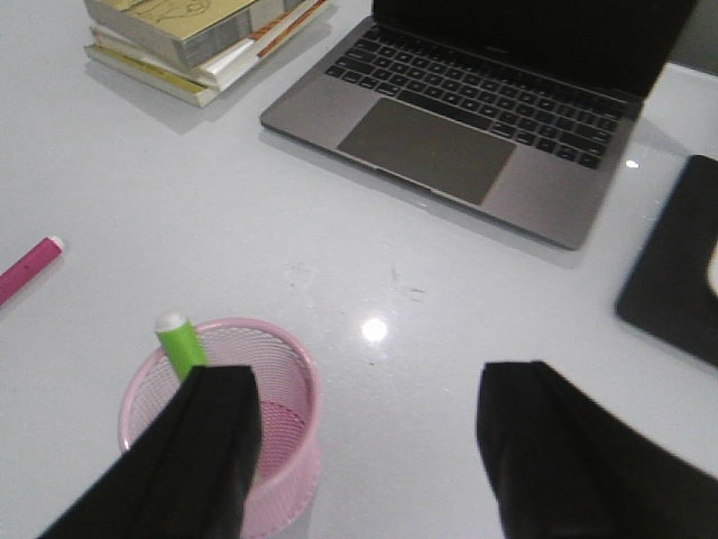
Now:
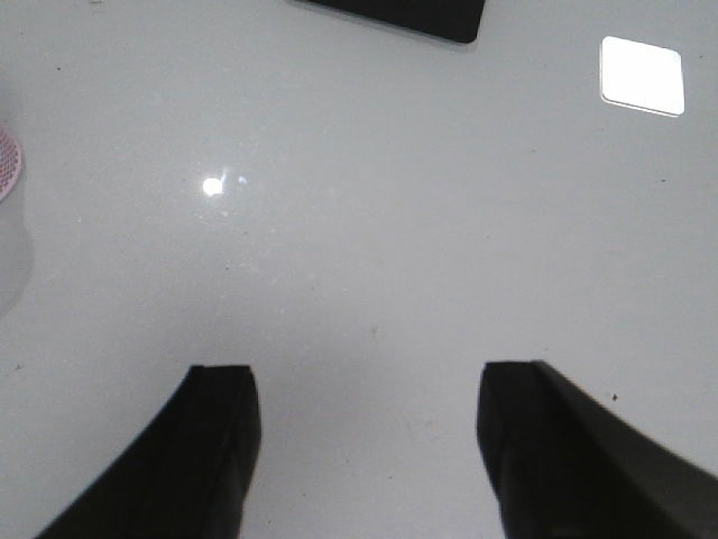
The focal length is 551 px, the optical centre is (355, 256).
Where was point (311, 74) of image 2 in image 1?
[654, 435]
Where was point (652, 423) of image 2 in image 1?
out of view
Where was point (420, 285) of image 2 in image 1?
out of view
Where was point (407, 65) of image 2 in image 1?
out of view
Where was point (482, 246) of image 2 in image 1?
out of view
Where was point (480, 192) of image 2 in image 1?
out of view
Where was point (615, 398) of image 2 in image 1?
out of view
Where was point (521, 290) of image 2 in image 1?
out of view
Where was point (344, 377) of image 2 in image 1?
out of view
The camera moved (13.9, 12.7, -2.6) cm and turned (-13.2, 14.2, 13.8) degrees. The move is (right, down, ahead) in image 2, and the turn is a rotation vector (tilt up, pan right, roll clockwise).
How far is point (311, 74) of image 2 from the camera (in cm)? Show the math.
In image 1: (654, 435)
Lens distortion: small
Corrected for the turn = (654, 435) rotated by (13.2, -14.2, -13.8) degrees = (504, 242)
Shift in x = 504 - 311 = 193 px
Pixels from centre = 504 - 355 = 149 px
Depth = (focal length * move right - pixels from centre * move ahead) / shift = (551 * 13.9 - 149 * (-2.6)) / 193 = (7658.9 - (-387.4)) / 193 = 8046.3 / 193 = 41.7 cm
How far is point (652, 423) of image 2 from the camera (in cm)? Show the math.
In image 1: out of view, so can't triangulate
Estimated depth ~ 33.2 cm
